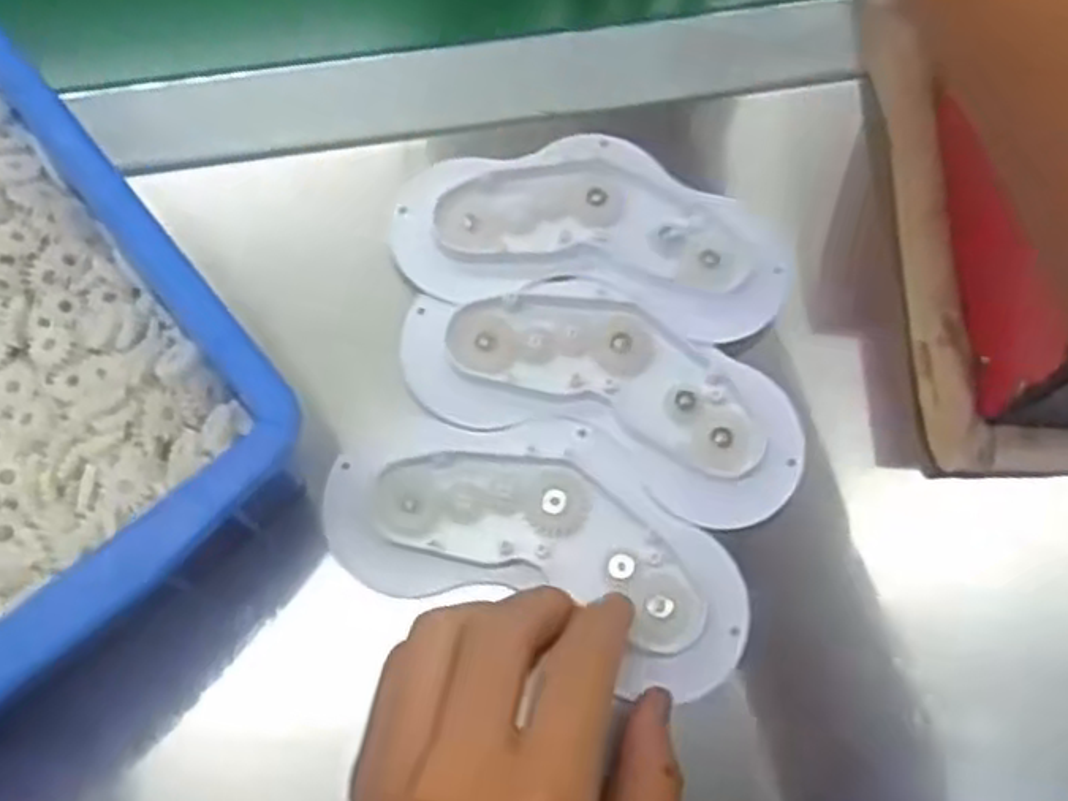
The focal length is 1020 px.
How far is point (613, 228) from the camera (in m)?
0.391
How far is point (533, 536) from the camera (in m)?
0.350
